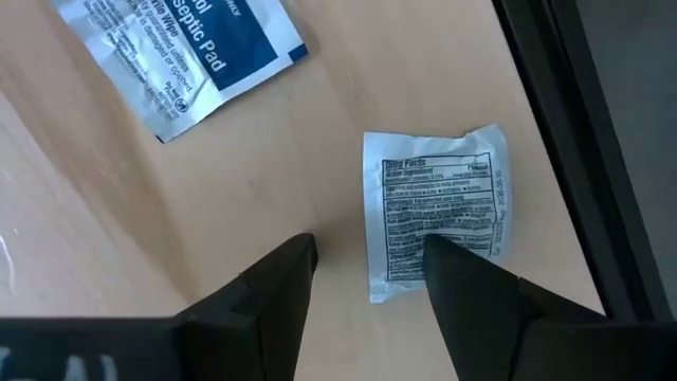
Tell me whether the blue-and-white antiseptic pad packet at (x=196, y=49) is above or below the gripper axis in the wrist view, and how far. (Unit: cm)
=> 6.1 up
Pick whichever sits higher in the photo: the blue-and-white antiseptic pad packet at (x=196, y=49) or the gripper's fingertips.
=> the blue-and-white antiseptic pad packet at (x=196, y=49)
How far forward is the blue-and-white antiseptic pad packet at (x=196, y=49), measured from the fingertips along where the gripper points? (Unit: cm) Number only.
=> 0.6
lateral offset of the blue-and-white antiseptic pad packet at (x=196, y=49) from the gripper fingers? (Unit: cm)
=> 5.0 left
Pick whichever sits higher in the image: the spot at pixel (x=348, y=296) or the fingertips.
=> the fingertips
